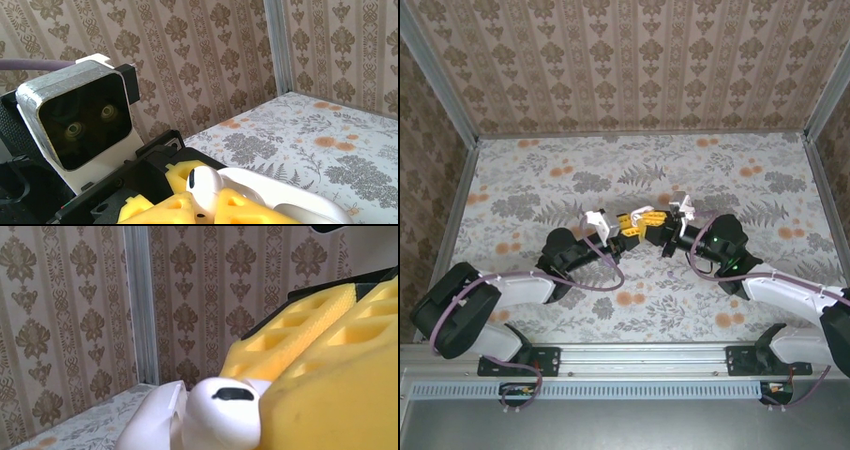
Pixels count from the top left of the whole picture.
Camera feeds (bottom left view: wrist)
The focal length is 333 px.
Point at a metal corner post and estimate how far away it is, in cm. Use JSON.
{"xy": [135, 287], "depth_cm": 80.2}
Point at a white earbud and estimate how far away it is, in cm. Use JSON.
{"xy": [220, 419], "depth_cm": 5.8}
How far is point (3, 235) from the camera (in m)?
0.526
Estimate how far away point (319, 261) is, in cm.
62.3
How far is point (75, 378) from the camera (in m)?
0.694
